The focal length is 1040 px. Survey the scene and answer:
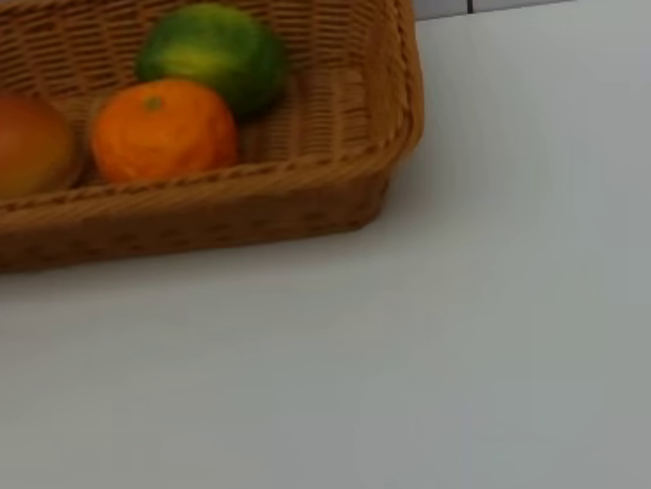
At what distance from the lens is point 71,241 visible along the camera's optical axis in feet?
1.761

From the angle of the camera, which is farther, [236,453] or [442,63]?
[442,63]

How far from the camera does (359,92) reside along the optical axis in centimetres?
61.7

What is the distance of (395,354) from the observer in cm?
48.7

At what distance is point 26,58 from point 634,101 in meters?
0.358

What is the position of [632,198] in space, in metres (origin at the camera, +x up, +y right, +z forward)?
(0.024, 0.158, 0.532)

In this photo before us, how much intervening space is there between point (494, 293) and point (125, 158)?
195 millimetres

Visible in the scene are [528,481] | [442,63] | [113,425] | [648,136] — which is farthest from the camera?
[442,63]

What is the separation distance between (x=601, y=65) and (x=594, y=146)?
0.073m

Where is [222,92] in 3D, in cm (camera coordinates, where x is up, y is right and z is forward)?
(8.2, -5.6, 57.6)

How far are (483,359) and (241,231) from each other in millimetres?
144

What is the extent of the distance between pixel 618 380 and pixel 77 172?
311 mm

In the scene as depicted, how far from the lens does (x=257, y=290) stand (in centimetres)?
53.2

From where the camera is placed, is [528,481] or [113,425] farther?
[113,425]

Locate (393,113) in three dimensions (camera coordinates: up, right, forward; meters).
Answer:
(0.065, 0.034, 0.523)

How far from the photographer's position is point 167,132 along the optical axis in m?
0.525

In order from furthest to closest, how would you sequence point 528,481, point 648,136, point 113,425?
point 648,136 → point 113,425 → point 528,481

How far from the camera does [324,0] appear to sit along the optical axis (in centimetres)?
61.8

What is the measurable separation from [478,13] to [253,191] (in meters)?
0.257

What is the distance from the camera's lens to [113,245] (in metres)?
0.542

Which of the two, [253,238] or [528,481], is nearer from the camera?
[528,481]

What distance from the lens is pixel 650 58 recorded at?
2.003 feet

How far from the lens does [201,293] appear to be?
53.7 centimetres
